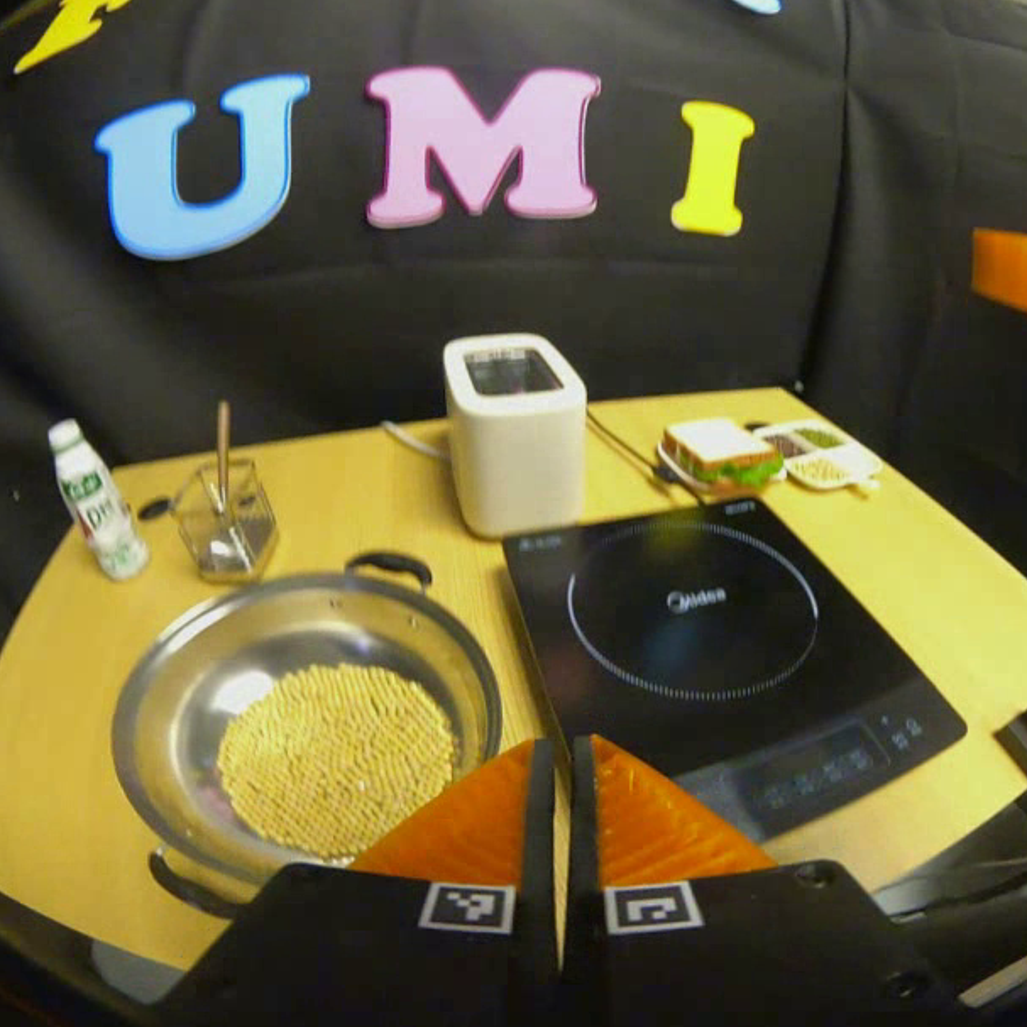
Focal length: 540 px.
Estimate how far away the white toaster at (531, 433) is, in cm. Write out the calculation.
Actual size: about 12.9 cm
Endpoints: (448, 440), (586, 429)
Size in pixels = sqrt((586 - 448)^2 + (440 - 429)^2) = 138 px
Distance from the camera = focal length * actual size / size in pixels = 540 * 12.9 / 138 = 50.5 cm
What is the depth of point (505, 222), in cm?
73.4
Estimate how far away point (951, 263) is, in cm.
78.4
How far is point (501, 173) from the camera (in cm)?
68.1
